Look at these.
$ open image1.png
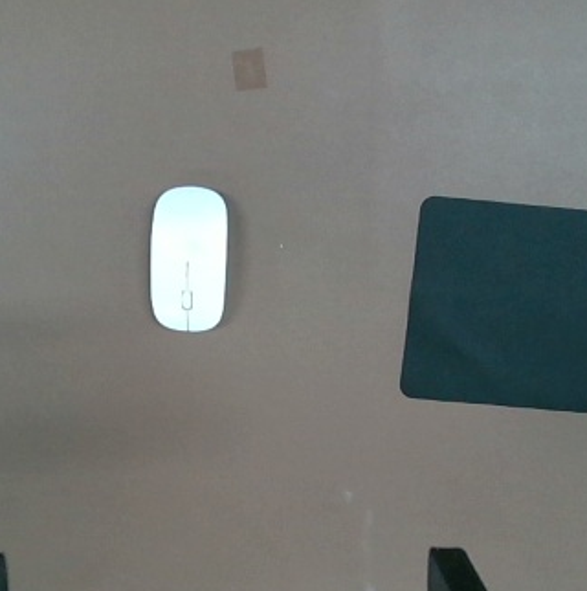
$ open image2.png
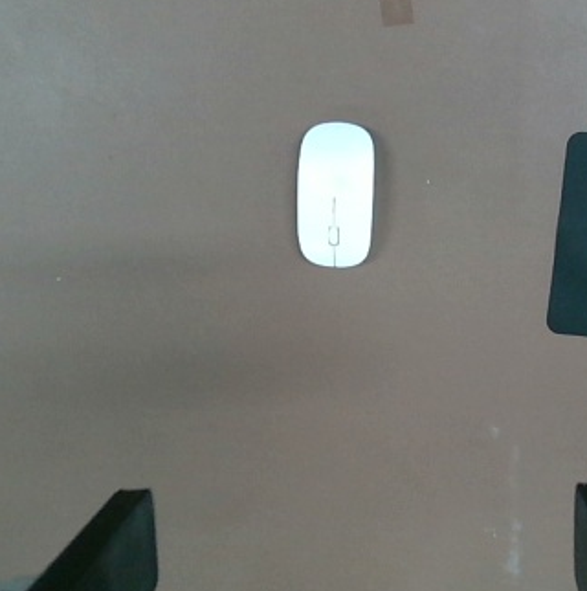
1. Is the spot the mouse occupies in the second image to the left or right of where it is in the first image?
Right.
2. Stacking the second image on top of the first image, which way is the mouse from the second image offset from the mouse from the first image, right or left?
Right.
